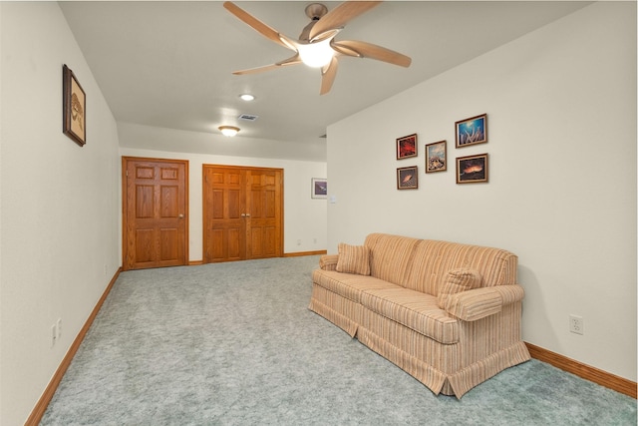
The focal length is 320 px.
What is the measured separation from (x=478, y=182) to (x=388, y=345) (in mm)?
1549

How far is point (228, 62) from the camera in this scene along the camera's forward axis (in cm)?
277

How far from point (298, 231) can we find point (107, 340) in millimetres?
4875

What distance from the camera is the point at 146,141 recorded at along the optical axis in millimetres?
5418

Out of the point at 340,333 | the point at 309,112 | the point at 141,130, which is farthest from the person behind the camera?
the point at 141,130

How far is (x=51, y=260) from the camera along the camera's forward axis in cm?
193

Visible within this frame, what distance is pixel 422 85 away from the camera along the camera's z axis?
327 centimetres

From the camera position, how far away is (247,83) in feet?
10.6

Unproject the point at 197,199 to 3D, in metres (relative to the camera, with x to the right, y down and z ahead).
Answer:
(-2.37, -0.27, 6.25)

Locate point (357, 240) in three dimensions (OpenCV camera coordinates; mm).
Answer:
(512, 373, 4258)

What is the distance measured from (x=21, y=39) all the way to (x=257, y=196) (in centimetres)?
535

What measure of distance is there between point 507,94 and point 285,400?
2.72 metres

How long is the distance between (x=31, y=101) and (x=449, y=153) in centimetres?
303

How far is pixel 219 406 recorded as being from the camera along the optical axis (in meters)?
1.81

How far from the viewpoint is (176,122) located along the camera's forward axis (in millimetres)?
4641

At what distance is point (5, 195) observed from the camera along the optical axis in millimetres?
1355

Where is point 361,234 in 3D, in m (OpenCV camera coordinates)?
(0.56, 0.29, 4.18)

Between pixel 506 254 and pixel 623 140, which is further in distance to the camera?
pixel 506 254

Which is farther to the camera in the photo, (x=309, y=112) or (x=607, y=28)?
(x=309, y=112)

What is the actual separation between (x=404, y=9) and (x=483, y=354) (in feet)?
7.53

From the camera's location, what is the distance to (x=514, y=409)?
1776 mm

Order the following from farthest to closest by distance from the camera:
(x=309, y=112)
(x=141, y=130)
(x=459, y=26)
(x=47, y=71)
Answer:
(x=141, y=130) > (x=309, y=112) > (x=459, y=26) > (x=47, y=71)

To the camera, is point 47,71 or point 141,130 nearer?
point 47,71
